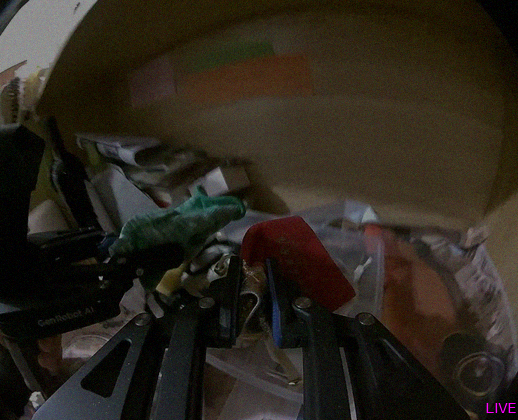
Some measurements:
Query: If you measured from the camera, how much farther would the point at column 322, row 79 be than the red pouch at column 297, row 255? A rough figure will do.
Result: 0.08 m
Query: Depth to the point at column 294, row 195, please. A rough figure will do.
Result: 0.34 m
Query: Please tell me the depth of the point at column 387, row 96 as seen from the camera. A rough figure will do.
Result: 0.19 m
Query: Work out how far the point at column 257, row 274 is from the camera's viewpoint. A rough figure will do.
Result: 0.11 m
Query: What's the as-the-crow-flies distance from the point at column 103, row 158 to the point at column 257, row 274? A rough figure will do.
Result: 0.35 m
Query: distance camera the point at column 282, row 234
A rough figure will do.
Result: 0.14 m
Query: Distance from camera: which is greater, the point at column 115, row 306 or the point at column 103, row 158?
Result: the point at column 103, row 158
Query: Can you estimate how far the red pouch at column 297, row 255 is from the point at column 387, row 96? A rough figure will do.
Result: 0.23 m
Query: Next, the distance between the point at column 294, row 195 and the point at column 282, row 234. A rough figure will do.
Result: 0.20 m
